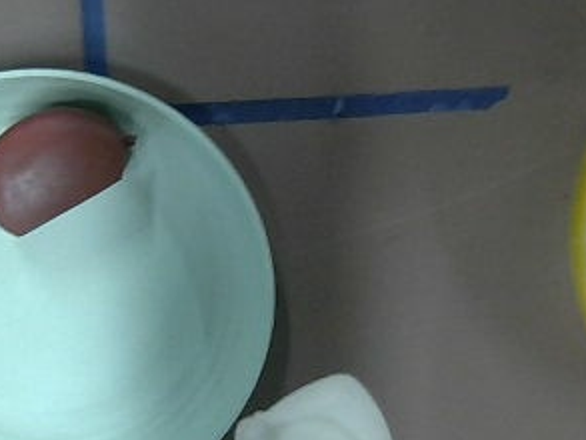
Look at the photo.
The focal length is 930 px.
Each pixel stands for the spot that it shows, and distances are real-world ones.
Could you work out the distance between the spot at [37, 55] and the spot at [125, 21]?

about 4.1cm

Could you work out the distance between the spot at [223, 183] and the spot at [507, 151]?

about 13.6cm

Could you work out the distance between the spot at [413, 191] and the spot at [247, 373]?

about 11.4cm

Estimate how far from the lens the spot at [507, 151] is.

about 43.7cm

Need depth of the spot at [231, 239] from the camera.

about 41.0cm

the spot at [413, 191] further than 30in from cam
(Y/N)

N

